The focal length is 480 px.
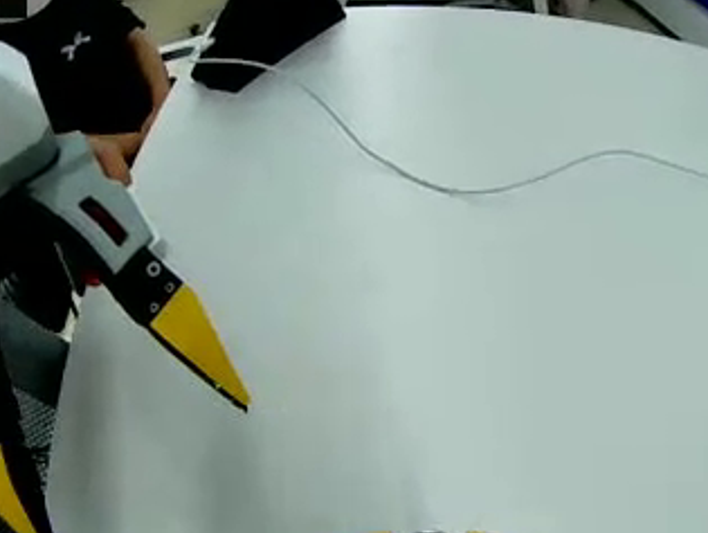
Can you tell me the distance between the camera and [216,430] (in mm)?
241

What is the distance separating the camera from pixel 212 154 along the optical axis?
0.394 meters

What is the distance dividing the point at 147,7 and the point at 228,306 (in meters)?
3.648

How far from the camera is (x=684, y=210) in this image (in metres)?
0.332

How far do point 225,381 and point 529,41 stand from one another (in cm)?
56.0

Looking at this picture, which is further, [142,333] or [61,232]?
[142,333]

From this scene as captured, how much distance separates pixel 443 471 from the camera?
0.721 feet

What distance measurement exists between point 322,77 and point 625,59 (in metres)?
0.398

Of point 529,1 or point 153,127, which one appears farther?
point 529,1

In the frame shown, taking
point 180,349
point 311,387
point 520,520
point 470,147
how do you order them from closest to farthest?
point 180,349, point 520,520, point 311,387, point 470,147

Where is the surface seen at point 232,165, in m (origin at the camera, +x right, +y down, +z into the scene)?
(-0.102, -0.084, 0.381)

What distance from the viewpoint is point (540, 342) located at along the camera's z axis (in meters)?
0.262

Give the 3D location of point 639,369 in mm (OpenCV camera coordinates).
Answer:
(172, 61, 245)

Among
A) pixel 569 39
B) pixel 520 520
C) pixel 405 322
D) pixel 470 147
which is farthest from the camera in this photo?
pixel 569 39

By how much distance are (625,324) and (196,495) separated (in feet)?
0.903

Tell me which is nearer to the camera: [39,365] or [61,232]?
[61,232]

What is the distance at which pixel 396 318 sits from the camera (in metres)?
0.280

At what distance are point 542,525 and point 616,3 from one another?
3.703 metres

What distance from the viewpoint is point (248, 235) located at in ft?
1.080

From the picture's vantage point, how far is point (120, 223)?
0.542ft

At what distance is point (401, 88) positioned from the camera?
17.59 inches

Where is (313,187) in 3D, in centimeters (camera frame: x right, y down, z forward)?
(-3.1, -5.9, 35.6)

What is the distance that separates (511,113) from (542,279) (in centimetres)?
20.0
